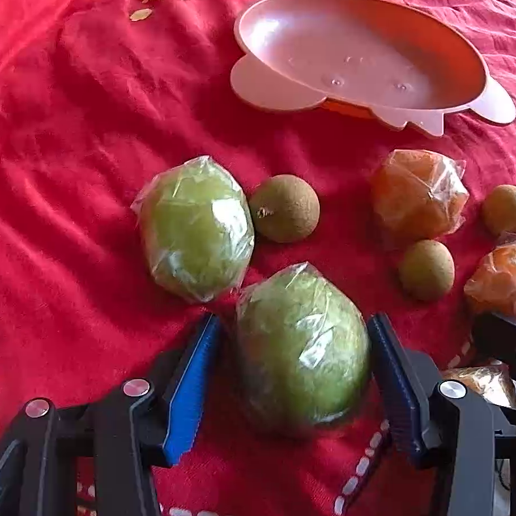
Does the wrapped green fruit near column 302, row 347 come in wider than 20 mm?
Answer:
Yes
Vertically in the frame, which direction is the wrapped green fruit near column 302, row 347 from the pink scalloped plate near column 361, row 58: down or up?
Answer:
Down
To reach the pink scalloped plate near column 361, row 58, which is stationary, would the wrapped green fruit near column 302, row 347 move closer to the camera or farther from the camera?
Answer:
Farther
